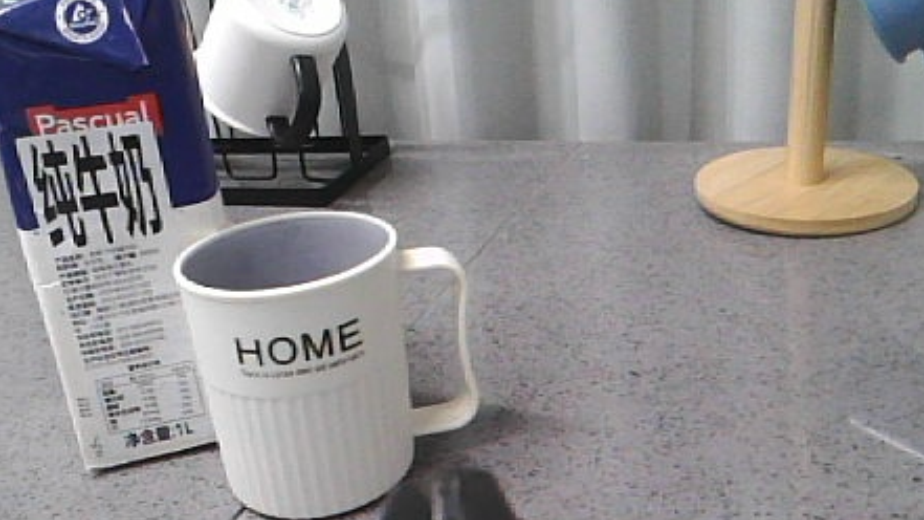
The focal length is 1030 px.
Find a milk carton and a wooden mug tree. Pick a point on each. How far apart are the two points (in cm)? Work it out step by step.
Milk carton: pixel (84, 55), depth ≈ 37.9 cm
Wooden mug tree: pixel (805, 189), depth ≈ 62.4 cm
Offset in the image plane ≈ 35.5 cm
Depth offset = 62.4 − 37.9 = 24.5 cm
Distance = √(offset in the image plane² + depth offset²) = √(35.5² + 24.5²) = 43.1 cm
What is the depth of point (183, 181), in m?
0.404
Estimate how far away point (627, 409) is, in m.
0.442
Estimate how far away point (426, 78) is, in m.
0.875
